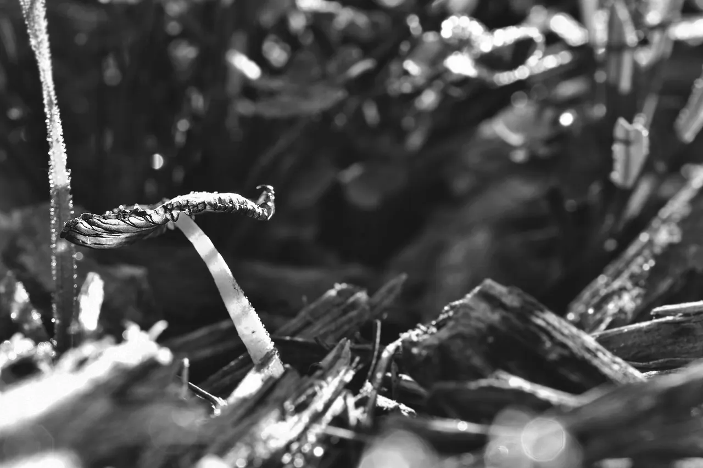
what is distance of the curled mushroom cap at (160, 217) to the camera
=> approximately 0.100 meters
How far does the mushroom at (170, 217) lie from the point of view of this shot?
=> approximately 0.100 meters
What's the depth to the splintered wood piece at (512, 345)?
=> approximately 0.107 meters
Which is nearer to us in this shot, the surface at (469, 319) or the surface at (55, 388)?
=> the surface at (55, 388)
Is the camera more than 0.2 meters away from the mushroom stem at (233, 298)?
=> no
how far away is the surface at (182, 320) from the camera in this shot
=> approximately 0.142 meters
